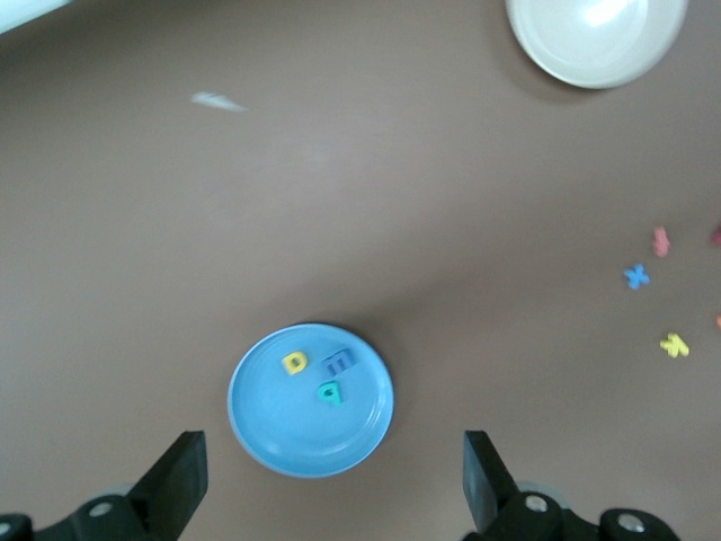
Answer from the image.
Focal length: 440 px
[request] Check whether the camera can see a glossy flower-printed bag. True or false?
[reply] false
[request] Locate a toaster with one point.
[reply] no toaster in this image
